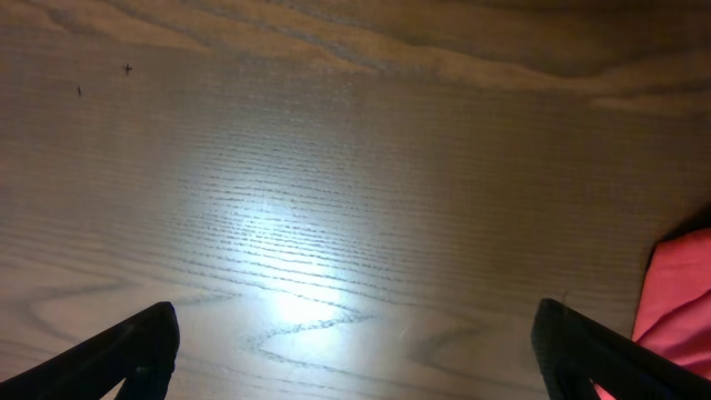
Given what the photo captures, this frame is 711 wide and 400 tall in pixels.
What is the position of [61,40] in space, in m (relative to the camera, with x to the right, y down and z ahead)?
(-0.187, -0.102, 0.231)

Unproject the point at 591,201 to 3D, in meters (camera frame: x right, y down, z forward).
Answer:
(0.169, 0.002, 0.252)

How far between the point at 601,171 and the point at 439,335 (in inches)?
6.69

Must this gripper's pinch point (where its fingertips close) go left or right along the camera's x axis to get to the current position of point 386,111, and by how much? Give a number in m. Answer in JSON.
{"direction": "right", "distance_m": 0.023}

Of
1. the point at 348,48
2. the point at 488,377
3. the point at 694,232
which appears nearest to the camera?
the point at 348,48

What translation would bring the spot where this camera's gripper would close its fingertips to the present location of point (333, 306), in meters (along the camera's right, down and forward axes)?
(-0.014, 0.050, 0.191)

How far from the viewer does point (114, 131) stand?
0.813 feet

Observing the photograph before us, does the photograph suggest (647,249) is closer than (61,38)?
No

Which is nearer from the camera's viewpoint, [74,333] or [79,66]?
[79,66]

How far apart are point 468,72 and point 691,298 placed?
0.237 metres

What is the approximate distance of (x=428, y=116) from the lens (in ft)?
0.781

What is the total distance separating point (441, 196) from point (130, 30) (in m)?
0.231

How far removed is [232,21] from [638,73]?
0.257 meters

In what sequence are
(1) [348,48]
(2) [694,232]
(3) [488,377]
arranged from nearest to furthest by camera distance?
1. (1) [348,48]
2. (2) [694,232]
3. (3) [488,377]

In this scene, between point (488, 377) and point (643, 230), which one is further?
point (488, 377)

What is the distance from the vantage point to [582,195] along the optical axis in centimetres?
25.1

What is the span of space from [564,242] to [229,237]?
0.248m

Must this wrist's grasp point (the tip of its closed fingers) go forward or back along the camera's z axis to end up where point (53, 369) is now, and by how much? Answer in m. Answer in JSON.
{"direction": "back", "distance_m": 0.032}

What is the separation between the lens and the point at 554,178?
0.248 m

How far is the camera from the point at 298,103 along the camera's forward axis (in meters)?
0.238

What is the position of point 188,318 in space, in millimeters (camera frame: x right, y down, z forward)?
(-134, 98, 294)

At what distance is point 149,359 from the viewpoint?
3.32 inches

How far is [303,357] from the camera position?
30.2cm

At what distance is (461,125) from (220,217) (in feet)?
0.599

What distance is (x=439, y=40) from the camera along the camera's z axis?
0.733 ft

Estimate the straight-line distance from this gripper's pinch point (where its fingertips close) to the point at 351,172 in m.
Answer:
0.165

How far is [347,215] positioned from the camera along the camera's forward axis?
26.1 cm
